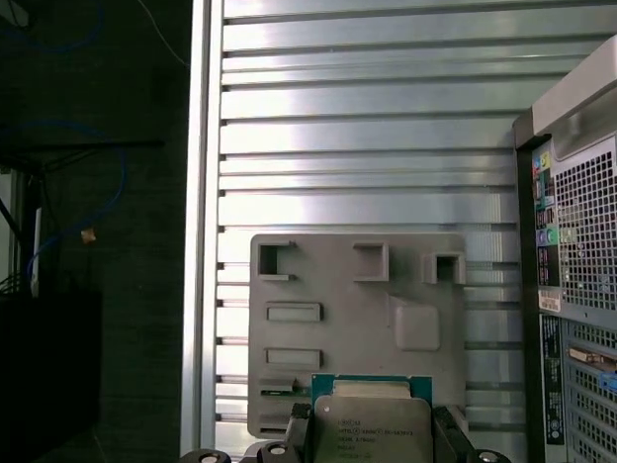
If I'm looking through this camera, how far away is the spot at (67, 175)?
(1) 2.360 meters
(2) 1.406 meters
2
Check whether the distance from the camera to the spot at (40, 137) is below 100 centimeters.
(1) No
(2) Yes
1
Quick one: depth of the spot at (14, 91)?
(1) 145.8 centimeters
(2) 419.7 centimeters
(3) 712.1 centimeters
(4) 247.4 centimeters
1
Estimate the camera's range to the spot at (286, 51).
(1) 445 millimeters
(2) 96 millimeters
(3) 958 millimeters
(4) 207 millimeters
1
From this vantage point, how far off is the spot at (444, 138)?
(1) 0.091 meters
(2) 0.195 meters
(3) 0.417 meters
3
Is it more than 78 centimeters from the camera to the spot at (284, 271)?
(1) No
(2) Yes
1
